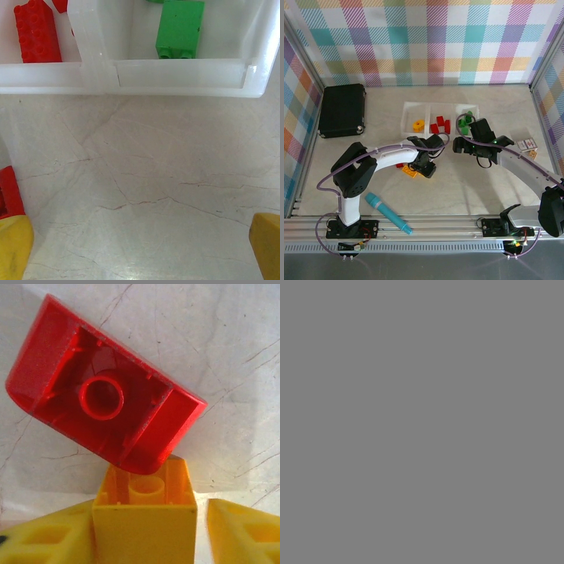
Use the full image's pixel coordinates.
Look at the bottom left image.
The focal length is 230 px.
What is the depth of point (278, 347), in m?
0.083
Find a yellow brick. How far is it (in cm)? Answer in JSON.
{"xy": [146, 529], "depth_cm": 6.6}
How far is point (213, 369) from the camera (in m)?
0.086
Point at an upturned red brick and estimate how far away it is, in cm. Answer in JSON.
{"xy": [102, 395], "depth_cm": 7.6}
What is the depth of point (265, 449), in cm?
9.6
